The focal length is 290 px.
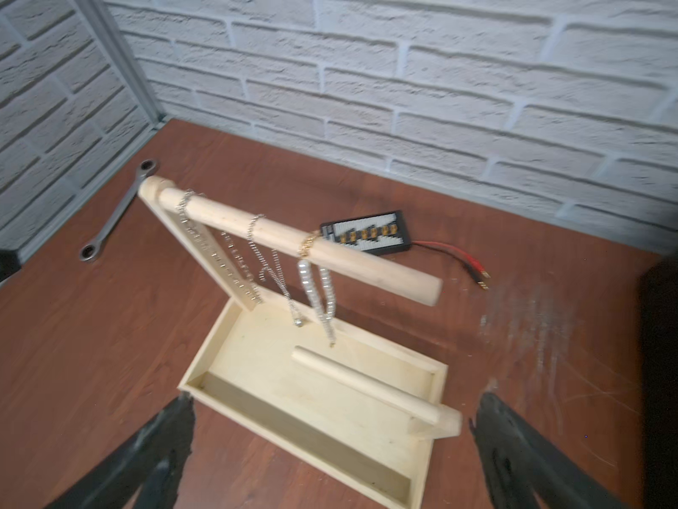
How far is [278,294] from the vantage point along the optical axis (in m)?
0.444

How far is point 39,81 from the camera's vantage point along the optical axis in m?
0.495

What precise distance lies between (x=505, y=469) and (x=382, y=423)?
1.002 feet

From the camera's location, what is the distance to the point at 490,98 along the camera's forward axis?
39.6 centimetres

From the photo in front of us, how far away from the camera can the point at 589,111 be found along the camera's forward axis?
0.368m

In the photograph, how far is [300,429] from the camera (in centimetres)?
35.7

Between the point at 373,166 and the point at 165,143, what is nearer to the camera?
the point at 373,166

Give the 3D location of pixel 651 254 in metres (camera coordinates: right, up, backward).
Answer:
(0.491, 0.001, -0.455)

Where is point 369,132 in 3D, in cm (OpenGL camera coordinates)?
(5.4, 20.5, -51.1)

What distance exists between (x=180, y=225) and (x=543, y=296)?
0.485 meters

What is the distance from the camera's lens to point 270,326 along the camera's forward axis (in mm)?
418

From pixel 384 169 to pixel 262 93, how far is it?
274mm

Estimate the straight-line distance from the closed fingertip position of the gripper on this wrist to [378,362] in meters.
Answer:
0.309

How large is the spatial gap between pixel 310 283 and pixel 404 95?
0.355m

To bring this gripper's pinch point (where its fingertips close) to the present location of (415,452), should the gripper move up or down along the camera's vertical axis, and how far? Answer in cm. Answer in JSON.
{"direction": "down", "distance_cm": 16.8}

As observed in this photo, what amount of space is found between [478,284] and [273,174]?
0.411 m

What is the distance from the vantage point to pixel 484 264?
459 millimetres

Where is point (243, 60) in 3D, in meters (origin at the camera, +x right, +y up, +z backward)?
(-0.175, 0.329, -0.513)

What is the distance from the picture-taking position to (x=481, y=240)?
0.477 metres

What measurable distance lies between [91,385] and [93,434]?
0.061 meters

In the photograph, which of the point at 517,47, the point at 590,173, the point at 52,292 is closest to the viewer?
the point at 517,47

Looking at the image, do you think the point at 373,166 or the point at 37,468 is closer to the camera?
the point at 37,468

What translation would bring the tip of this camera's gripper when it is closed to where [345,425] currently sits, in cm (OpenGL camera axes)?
(0.8, -14.8, -26.2)

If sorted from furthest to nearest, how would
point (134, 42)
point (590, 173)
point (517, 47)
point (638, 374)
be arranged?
point (134, 42) → point (590, 173) → point (638, 374) → point (517, 47)

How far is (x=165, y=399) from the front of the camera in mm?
378

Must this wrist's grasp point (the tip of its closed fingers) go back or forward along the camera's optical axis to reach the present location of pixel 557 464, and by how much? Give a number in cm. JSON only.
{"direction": "back", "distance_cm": 3.0}

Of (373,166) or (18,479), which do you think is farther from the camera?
(373,166)
